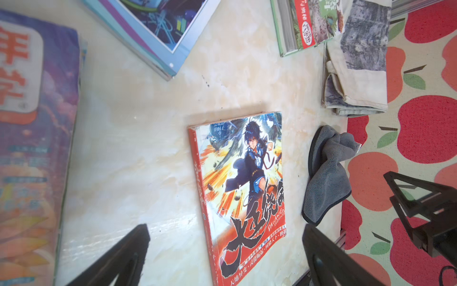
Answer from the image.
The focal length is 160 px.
The grey cloth at pixel 334,148 stays where it is. Does the blue-and-white book need to be moved left or right to reach it? Right
Starting at the blue-and-white book in the picture, would you move down or up to reach the grey cloth at pixel 334,148? Down
If the robot picked up the blue-and-white book and set it down at the grey cloth at pixel 334,148, would the object move farther from the camera or closer to the camera? Farther
